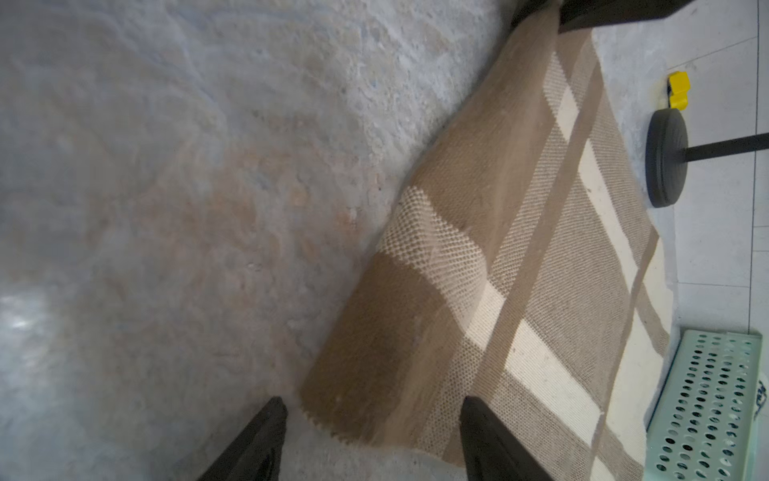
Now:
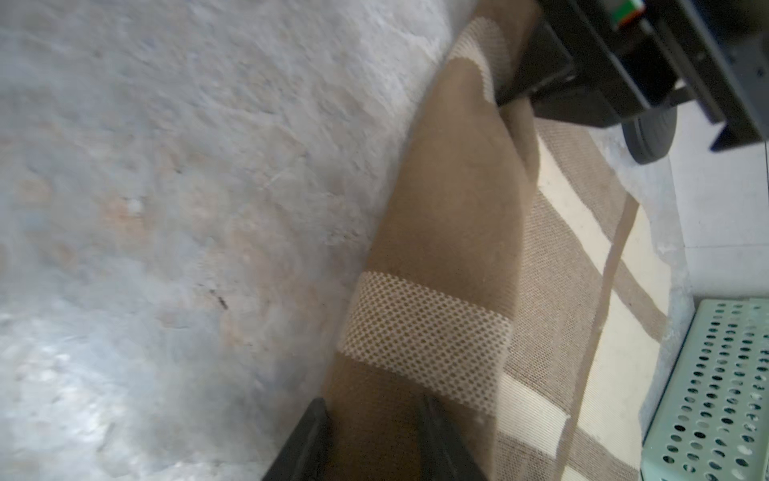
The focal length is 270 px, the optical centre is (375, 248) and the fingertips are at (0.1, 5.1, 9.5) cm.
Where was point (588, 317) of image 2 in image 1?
[619, 330]
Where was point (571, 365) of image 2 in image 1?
[606, 369]
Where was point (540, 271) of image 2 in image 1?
[594, 287]
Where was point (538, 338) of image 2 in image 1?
[588, 344]
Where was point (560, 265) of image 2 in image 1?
[606, 283]
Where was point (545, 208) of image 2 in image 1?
[602, 233]
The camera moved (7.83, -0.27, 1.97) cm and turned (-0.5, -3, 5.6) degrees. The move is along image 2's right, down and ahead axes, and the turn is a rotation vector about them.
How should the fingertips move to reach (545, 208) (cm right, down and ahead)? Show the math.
Same point in image 1: (602, 233)
Lens distortion: small
Corrected for the turn = (602, 233) rotated by (0.5, 3, -5.6) degrees = (625, 206)
Shift in x = 625 - 545 = 80 px
Pixels from centre = 625 - 375 = 250 px
Depth = (focal length * move right - pixels from centre * move ahead) / shift = (270 * 7.83 - 250 * 1.97) / 80 = (2114.1 - 492.5) / 80 = 1621.6 / 80 = 20.3 cm
Right of the camera: about 12.9 cm
Down from the camera: about -2.8 cm
From the fingertips = (right, down, depth) - fingertips = (12.9, -2.8, 20.3) - (0.1, 5.1, 9.5) = (12.8, -7.9, 10.8) cm
Between the fingers? no
